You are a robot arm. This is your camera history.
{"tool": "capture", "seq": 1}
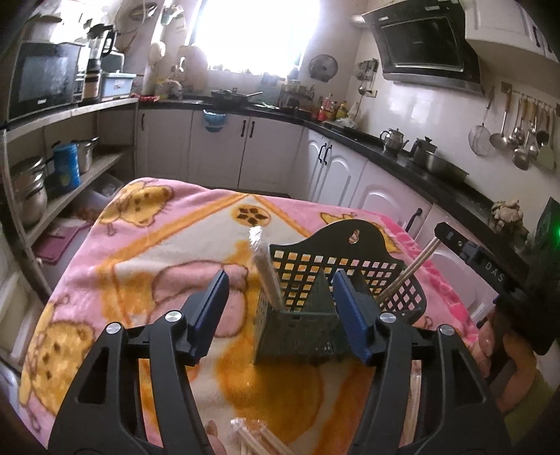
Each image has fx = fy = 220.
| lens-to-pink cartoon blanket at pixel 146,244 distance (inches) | 13 |
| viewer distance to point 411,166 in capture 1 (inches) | 30 |
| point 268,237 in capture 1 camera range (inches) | 17 |
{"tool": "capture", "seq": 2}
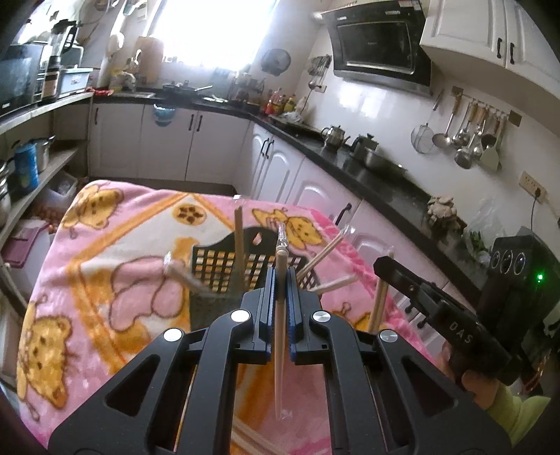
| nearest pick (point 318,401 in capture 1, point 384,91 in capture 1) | point 318,401 in capture 1 |
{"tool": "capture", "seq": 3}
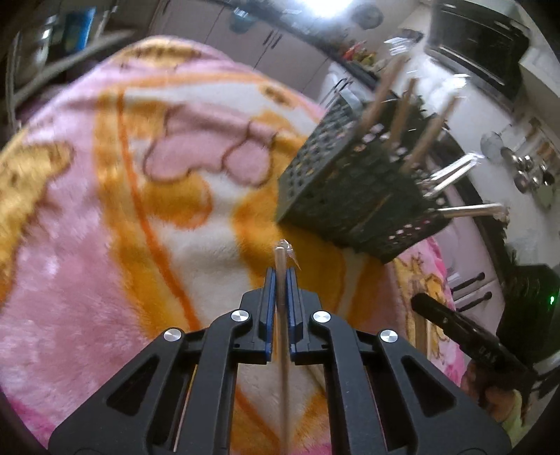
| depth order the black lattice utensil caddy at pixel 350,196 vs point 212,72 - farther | point 212,72 |
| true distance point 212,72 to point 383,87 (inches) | 14 |
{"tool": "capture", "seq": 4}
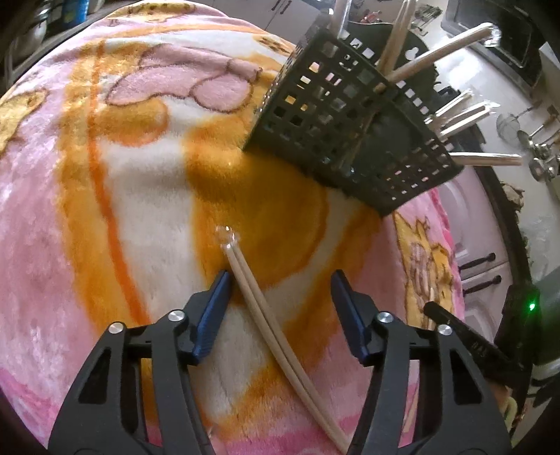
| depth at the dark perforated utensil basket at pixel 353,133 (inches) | 6 |
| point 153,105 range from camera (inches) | 5 |
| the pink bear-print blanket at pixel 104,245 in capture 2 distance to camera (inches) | 13 |
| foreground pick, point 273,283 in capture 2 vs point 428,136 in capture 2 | point 273,283 in capture 2 |
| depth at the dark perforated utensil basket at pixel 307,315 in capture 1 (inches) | 7 |
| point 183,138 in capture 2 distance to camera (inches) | 55 |
